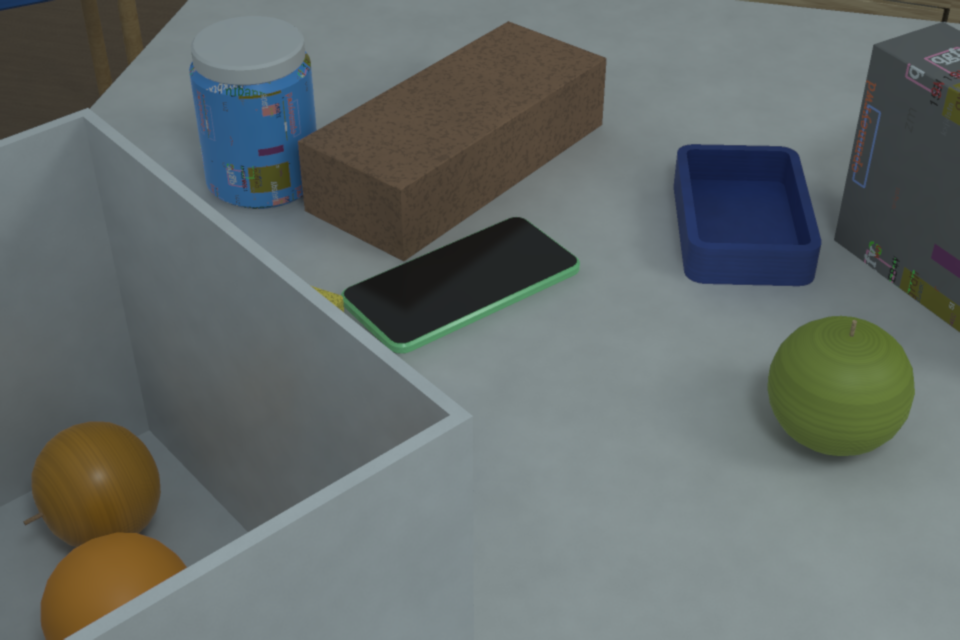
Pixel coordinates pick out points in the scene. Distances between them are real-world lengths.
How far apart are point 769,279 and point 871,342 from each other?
16.8 cm

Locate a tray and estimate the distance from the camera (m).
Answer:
(745, 214), 0.995 m

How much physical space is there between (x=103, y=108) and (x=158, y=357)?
43.9 centimetres

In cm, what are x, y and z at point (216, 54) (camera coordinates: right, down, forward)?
(-18.3, -18.4, 94.4)

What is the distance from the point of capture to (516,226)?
3.198 feet

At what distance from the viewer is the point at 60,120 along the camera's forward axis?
2.228ft

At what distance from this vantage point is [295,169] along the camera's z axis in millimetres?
992

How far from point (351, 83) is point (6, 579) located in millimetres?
560

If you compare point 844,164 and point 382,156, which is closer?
point 382,156

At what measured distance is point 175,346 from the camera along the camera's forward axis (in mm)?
720

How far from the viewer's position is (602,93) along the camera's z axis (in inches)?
42.40

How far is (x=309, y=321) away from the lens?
0.57 metres

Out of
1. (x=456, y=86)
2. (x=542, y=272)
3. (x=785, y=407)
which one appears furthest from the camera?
(x=456, y=86)

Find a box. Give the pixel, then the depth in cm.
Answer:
(451, 138), 96.6 cm

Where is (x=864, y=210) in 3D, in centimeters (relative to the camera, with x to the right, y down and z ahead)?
(26.4, -7.5, 93.6)

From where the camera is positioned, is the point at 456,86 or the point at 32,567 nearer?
the point at 32,567

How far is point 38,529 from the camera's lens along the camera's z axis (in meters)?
0.76

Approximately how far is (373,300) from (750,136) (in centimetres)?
36.2

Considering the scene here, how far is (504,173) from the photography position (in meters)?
1.01
